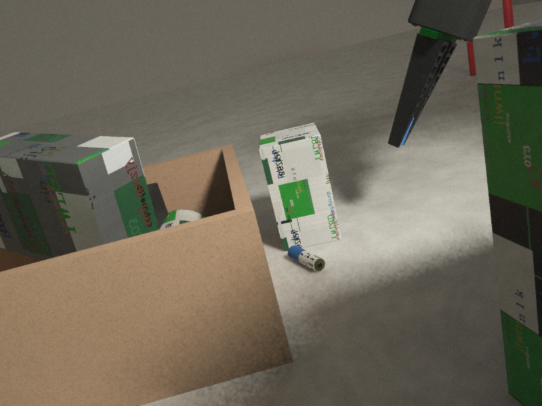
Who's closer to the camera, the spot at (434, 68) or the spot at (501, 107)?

From the camera's viewpoint, the closer of the spot at (434, 68) and the spot at (501, 107) is the spot at (501, 107).

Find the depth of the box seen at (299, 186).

Along the camera's viewing axis, the box seen at (299, 186) is 52.7 cm out.

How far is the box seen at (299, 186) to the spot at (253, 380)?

The box seen at (299, 186) and the spot at (253, 380) sit about 23.0 cm from each other.

